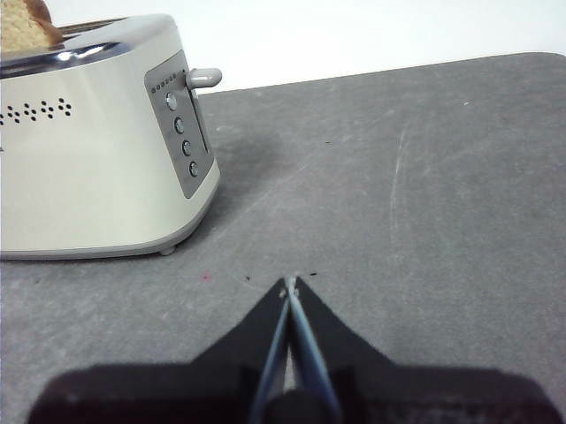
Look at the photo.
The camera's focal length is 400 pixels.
For the fingers to point straight at the bread, how much horizontal and vertical travel is needed? (in centimetres) Positive means right and up.

-19.7, 9.2

Fingertips to the toaster, what's the distance? (in centimetres)

23.4

Would moving the gripper 30 centimetres in its pointing direction leave it still before the bread? Write 1 for yes and 0 for no.

0

